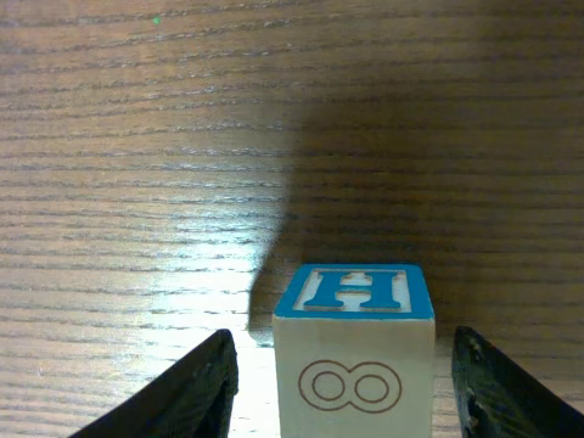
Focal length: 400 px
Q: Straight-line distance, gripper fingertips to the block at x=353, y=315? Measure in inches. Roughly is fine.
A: 1
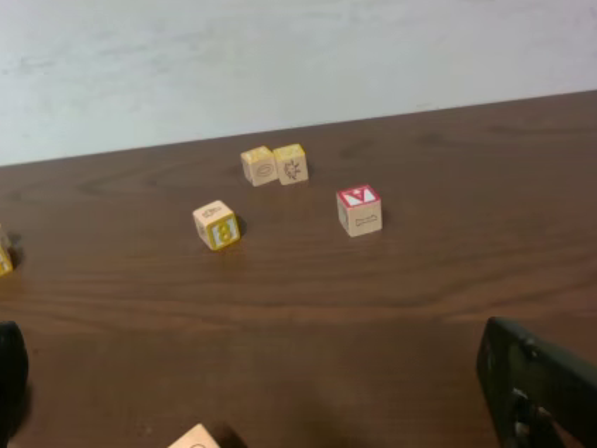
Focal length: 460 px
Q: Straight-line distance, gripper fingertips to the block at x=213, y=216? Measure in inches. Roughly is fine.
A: 12
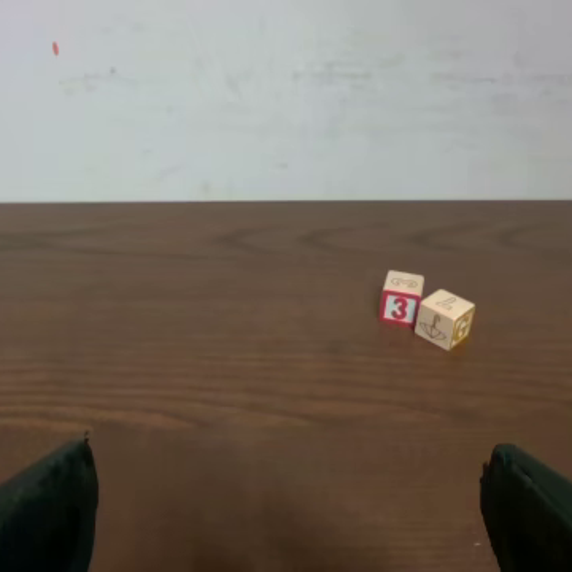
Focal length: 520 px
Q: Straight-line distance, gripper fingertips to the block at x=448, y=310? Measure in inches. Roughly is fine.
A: 12
